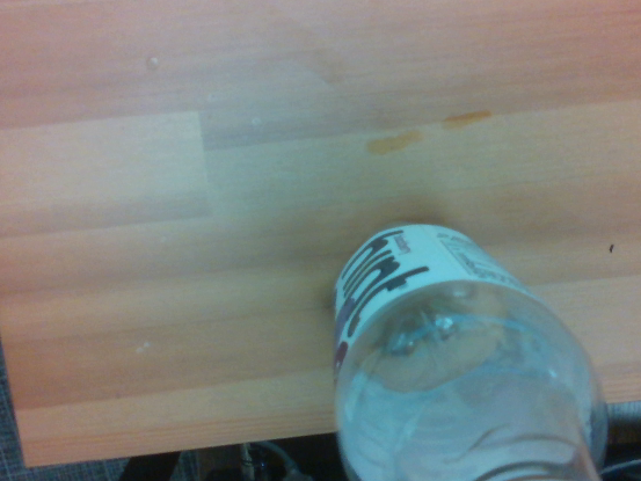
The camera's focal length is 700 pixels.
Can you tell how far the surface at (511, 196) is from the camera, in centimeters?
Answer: 29.3
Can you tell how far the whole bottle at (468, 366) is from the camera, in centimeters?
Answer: 16.8
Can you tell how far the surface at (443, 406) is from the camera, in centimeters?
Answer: 16.2
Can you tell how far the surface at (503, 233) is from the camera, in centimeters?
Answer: 29.6
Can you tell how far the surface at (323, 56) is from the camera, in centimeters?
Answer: 28.4
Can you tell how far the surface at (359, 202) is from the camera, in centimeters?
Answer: 29.3
